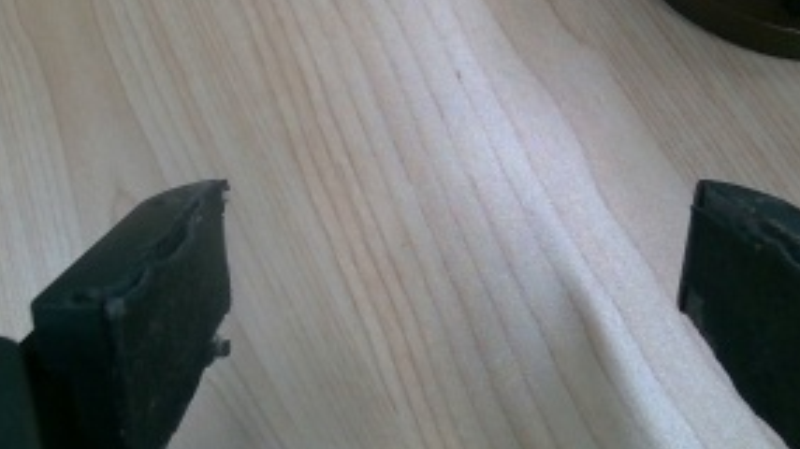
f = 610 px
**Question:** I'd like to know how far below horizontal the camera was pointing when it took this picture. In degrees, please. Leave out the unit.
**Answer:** 74

